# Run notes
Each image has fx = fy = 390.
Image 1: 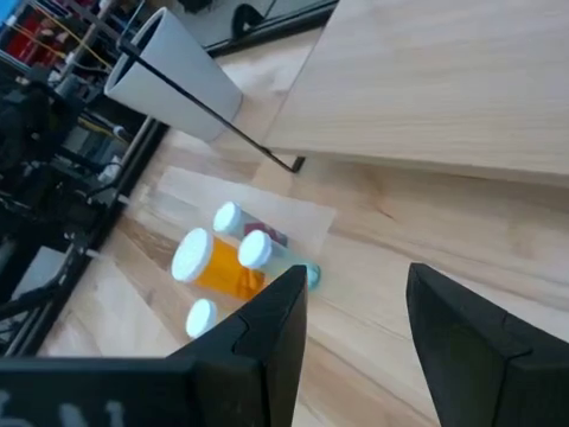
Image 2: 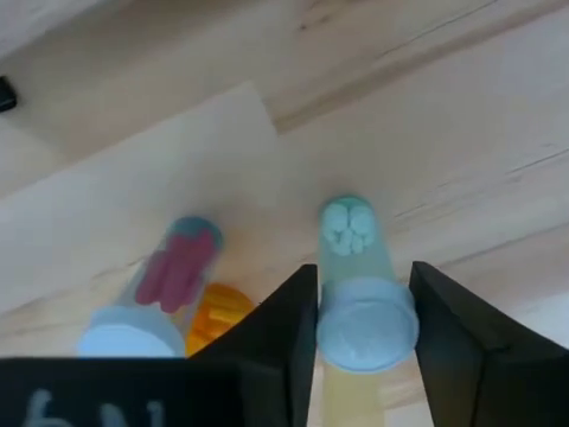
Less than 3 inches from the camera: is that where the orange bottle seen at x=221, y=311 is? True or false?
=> False
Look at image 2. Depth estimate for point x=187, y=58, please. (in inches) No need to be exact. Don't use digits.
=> Five inches
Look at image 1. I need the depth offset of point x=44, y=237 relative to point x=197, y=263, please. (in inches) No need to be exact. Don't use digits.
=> Twenty-eight inches
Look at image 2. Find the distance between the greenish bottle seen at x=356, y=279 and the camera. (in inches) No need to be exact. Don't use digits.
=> Four inches
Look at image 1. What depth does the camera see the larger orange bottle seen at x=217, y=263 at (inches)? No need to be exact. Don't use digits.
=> Twelve inches
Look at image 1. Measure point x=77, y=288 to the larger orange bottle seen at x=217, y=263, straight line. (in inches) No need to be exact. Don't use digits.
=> Nineteen inches
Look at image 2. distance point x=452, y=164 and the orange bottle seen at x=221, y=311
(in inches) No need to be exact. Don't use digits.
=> Four inches
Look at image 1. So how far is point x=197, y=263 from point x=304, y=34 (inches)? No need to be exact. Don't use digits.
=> Fourteen inches
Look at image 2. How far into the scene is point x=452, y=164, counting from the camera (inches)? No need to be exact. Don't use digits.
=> Five inches
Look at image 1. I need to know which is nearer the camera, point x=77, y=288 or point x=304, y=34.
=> Point x=304, y=34
